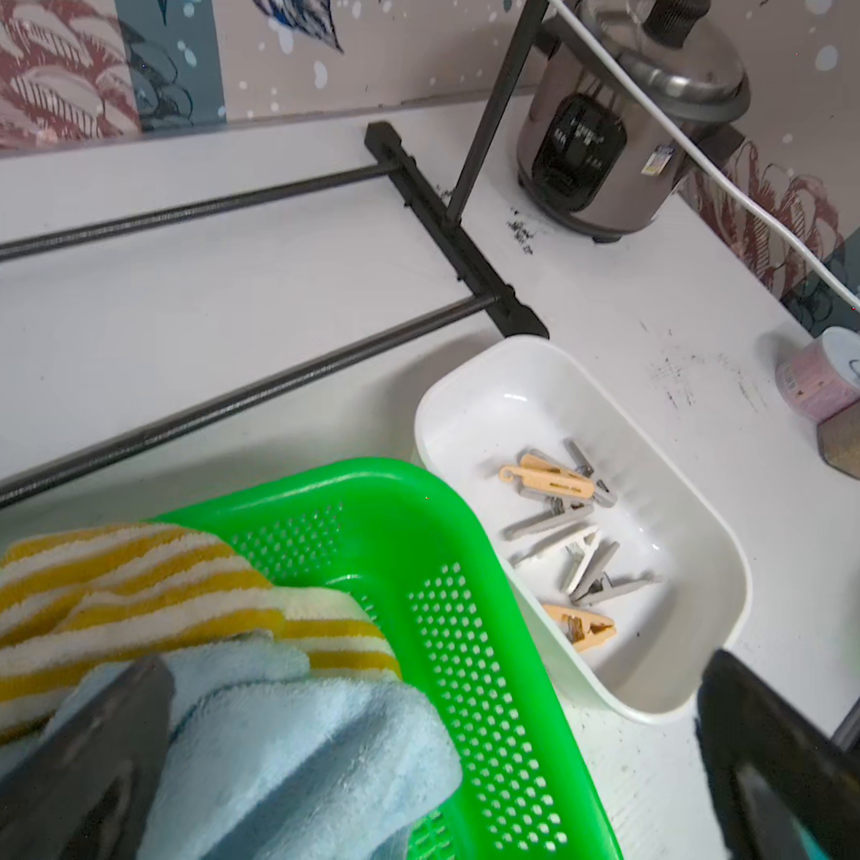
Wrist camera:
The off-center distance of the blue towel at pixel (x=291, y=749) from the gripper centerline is 2 in to the left.
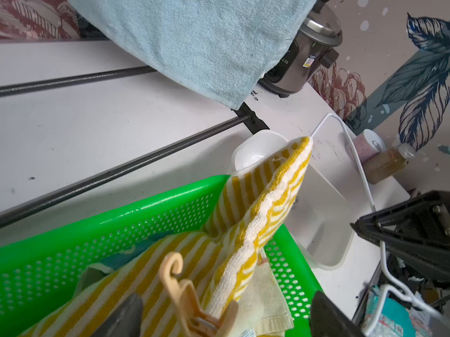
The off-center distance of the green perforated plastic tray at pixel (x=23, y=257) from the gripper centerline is 6 in to the left.
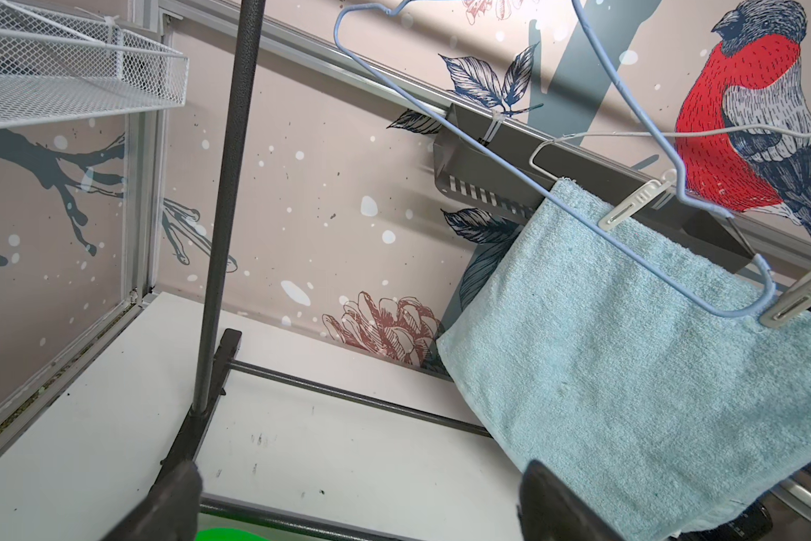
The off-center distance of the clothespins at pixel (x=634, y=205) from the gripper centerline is 10 in to the right.
